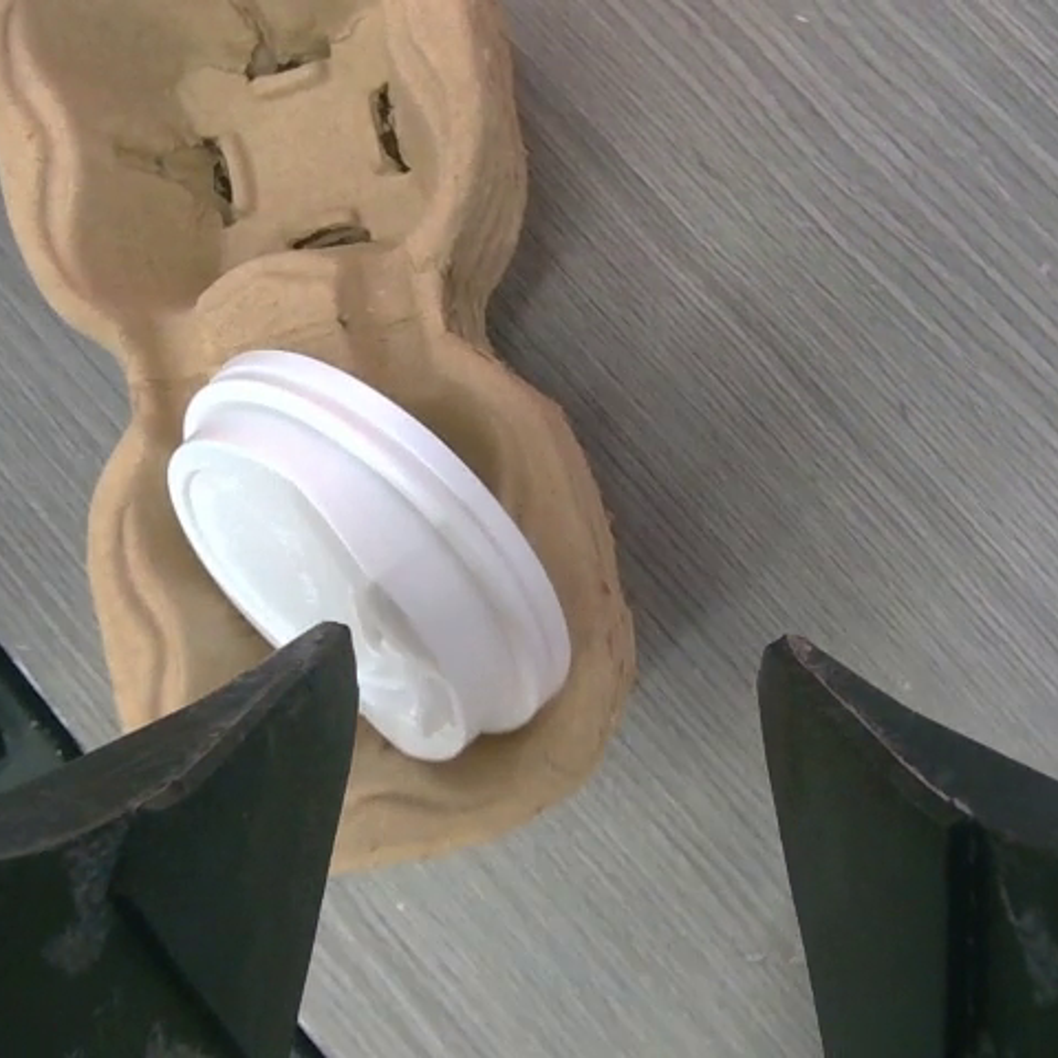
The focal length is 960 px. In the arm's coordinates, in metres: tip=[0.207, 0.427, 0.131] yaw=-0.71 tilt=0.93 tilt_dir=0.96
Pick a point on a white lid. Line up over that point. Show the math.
White lid: at (349, 530)
Where the gripper would land: (577, 645)
Gap right in the picture ~ -0.036 m
Gap up in the picture ~ 0.020 m
Picture right, in the arm's axes = (cos(yaw), sin(yaw)) = (cos(-0.71), sin(-0.71)) = (0.758, -0.652)
Picture up, in the arm's axes = (-sin(yaw), cos(yaw)) = (0.652, 0.758)
Move = gap right * picture right + gap up * picture up = -0.036 * (0.758, -0.652) + 0.020 * (0.652, 0.758) = (-0.014, 0.039) m
Goal = tip + move = (0.207, 0.427) + (-0.014, 0.039) = (0.193, 0.466) m
Length of the move = sqrt((-0.014)**2 + 0.039**2) = 0.041 m
Lined up before the move (within 0.02 m)? 0.041 >= 0.02, so no
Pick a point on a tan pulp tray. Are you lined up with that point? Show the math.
Tan pulp tray: at (265, 166)
Where the gripper would land: (577, 645)
Gap right in the picture ~ -0.082 m
Gap up in the picture ~ 0.113 m
Picture right, in the arm's axes = (cos(yaw), sin(yaw)) = (cos(-0.71), sin(-0.71)) = (0.758, -0.652)
Picture up, in the arm's axes = (-sin(yaw), cos(yaw)) = (0.652, 0.758)
Move = gap right * picture right + gap up * picture up = -0.082 * (0.758, -0.652) + 0.113 * (0.652, 0.758) = (0.012, 0.139) m
Goal = tip + move = (0.207, 0.427) + (0.012, 0.139) = (0.219, 0.566) m
Length of the move = sqrt(0.012**2 + 0.139**2) = 0.140 m
Lined up (within 0.02 m)? 0.140 >= 0.02, so no
